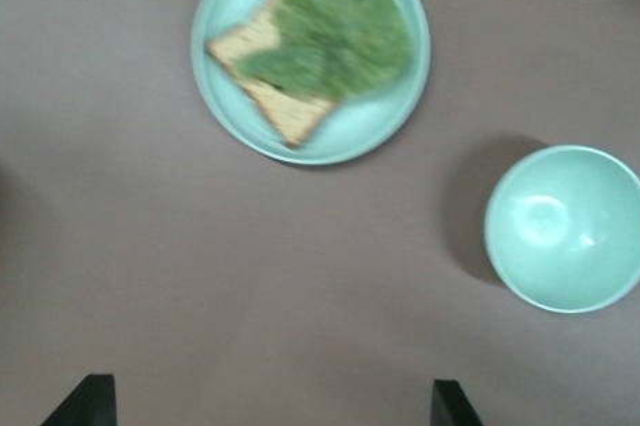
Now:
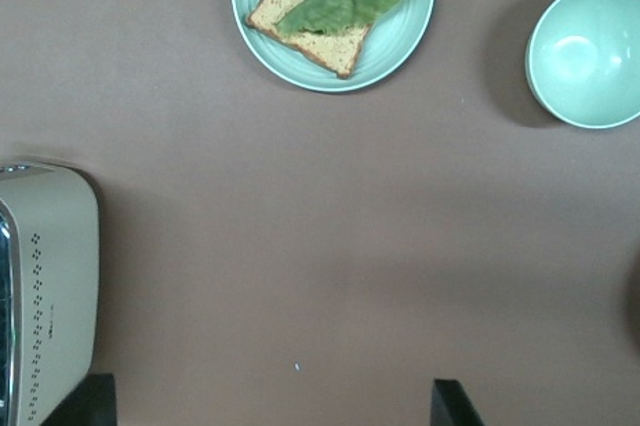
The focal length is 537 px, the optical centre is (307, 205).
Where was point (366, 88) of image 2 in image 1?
[309, 167]
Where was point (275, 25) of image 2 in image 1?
[234, 62]
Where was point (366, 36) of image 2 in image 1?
[329, 111]
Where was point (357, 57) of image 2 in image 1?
[313, 130]
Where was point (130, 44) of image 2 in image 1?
[77, 23]
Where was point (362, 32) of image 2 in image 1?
[325, 105]
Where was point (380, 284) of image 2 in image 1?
[246, 388]
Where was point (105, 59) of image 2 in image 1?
[44, 29]
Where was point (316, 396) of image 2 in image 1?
out of view
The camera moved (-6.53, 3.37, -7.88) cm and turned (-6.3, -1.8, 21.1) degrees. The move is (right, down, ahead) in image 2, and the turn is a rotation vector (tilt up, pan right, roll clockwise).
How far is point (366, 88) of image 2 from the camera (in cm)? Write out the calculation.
Same point in image 1: (309, 167)
Lens distortion: small
Corrected for the turn = (309, 167) rotated by (6.3, 1.8, -21.1) degrees = (301, 107)
Disparity in x = 301 − 366 = -65 px
Pixels from centre = 301 − 307 = -6 px
Depth = (focal length × move right − pixels from centre × move ahead) ÷ disparity = (537 × (-6.53) − (-6) × (-7.88)) ÷ (-65) = (-3506.61 − 47.28) ÷ (-65) = -3553.89 ÷ (-65) = 54.7 cm
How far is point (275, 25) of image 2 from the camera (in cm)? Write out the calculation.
Same point in image 1: (234, 62)
Lens distortion: small
Corrected for the turn = (234, 62) rotated by (6.3, 1.8, -21.1) degrees = (190, 33)
Disparity in x = 190 − 275 = -85 px
Pixels from centre = 190 − 307 = -117 px
Depth = (focal length × move right − pixels from centre × move ahead) ÷ disparity = (537 × (-6.53) − (-117) × (-7.88)) ÷ (-85) = (-3506.61 − 921.96) ÷ (-85) = -4428.57 ÷ (-85) = 52.1 cm
